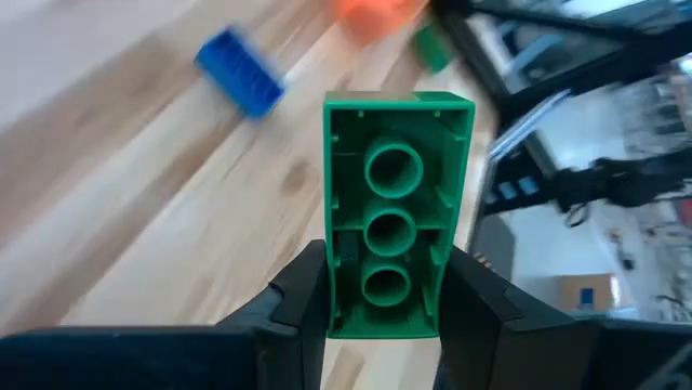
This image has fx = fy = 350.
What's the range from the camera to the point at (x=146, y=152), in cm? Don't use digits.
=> Twenty-three centimetres.
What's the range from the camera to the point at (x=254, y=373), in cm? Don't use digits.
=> Four centimetres.
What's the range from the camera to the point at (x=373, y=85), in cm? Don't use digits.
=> Forty-one centimetres.
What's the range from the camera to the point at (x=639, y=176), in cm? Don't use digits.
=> Sixty-one centimetres.
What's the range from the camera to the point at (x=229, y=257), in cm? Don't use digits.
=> Twenty-five centimetres.
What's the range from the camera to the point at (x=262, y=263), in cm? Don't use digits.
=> Twenty-seven centimetres.
